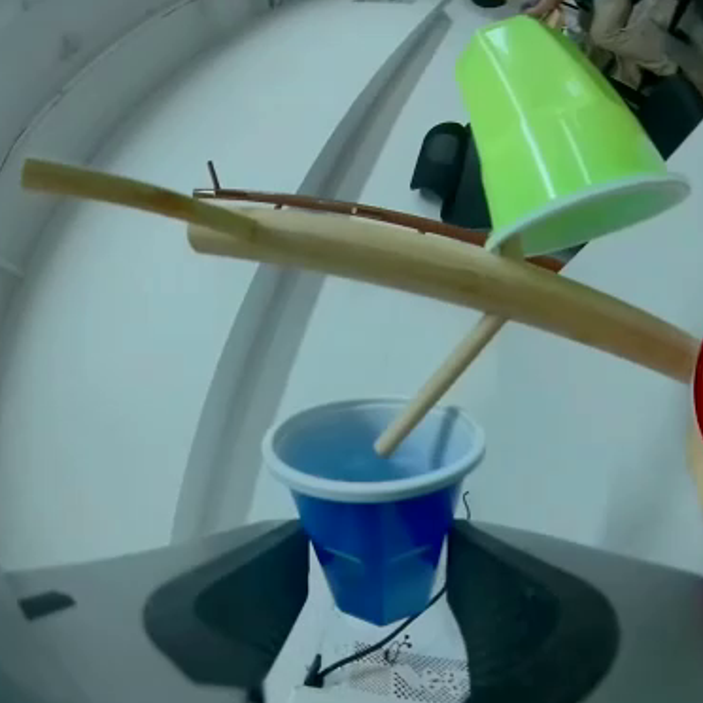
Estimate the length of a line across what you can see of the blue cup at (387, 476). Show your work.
True size: about 6.7 cm
Edge pixels: (350, 402), (435, 572)
Size in the image = sqrt((435 - 350)^2 + (572 - 402)^2) = 190 px
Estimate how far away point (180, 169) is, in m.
0.927
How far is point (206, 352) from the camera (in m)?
0.749
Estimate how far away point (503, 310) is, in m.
0.088
